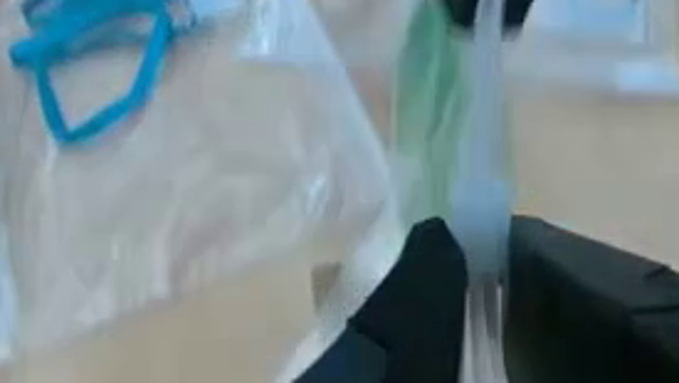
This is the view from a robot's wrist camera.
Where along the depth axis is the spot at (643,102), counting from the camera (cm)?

The spot at (643,102) sits about 27.5 cm away.

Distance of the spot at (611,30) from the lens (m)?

Roughly 0.292 m.

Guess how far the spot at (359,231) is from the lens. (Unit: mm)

Close to 262 mm.

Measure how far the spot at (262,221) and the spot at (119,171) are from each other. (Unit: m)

They're about 0.057 m apart.

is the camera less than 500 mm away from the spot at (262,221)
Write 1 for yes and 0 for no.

1

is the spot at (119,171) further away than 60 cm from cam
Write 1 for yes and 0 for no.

0

